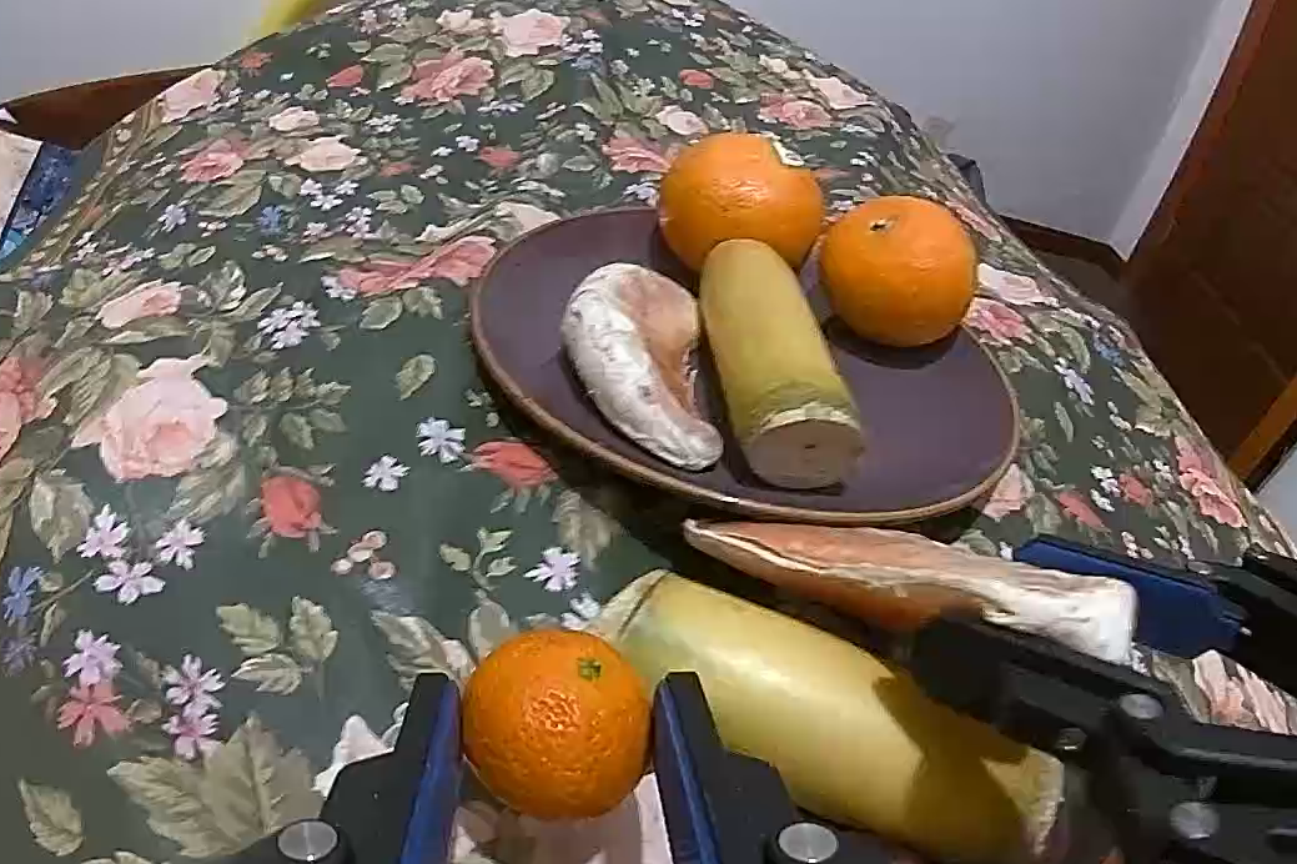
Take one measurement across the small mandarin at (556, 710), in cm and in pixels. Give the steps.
Real size ≈ 3.1 cm
Endpoints: (556, 628), (556, 819)
Size in the image = 819 − 628 = 191 px
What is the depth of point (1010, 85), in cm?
143.5
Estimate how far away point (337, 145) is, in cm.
40.4
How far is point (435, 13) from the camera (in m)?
0.488
